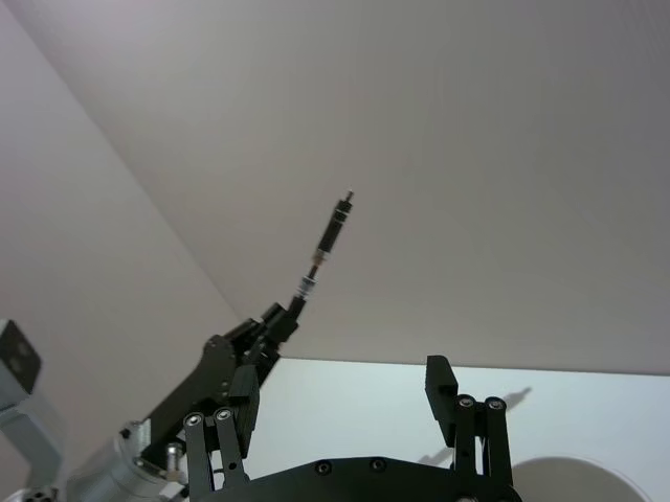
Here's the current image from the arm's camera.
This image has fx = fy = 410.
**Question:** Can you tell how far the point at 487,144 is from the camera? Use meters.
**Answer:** It's about 0.320 m away.

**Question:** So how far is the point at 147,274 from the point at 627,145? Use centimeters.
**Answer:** roughly 90.1 cm

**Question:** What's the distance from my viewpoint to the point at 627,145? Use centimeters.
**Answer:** 26.0 cm.

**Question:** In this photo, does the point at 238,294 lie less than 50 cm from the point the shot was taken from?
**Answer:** no

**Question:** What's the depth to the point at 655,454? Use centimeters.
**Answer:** Estimated at 30.0 cm.

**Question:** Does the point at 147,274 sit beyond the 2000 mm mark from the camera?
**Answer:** no

